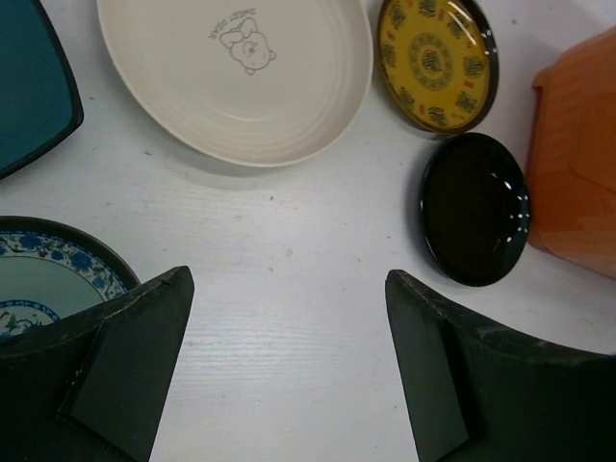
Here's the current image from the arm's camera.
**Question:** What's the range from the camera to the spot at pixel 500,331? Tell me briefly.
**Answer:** The spot at pixel 500,331 has a depth from the camera of 8.5 cm.

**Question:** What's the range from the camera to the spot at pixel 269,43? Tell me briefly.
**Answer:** The spot at pixel 269,43 has a depth from the camera of 29.1 cm.

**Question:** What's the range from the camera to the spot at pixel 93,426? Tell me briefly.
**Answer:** The spot at pixel 93,426 has a depth from the camera of 8.2 cm.

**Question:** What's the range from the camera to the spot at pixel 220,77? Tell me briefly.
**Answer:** The spot at pixel 220,77 has a depth from the camera of 27.4 cm.

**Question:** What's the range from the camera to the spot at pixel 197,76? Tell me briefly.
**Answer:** The spot at pixel 197,76 has a depth from the camera of 26.7 cm.

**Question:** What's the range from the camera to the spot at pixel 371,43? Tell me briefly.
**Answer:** The spot at pixel 371,43 has a depth from the camera of 30.4 cm.

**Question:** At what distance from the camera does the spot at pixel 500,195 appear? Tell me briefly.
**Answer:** From where the picture was taken, the spot at pixel 500,195 is about 38.8 cm away.

